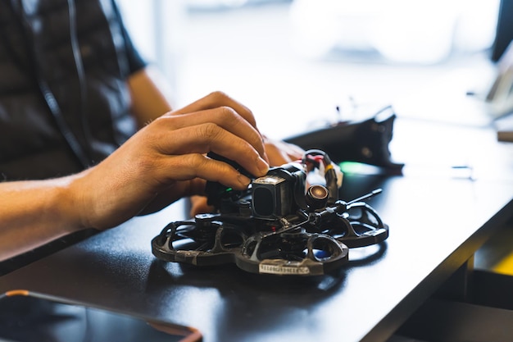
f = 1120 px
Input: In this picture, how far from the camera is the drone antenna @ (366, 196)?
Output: 1.069m
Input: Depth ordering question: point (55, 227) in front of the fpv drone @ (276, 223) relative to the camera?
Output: no
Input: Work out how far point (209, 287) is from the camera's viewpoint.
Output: 0.929m
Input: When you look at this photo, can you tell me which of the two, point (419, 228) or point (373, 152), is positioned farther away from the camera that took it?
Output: point (373, 152)
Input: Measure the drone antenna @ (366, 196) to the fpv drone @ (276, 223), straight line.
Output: 0.133m
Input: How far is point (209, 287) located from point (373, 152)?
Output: 0.441m
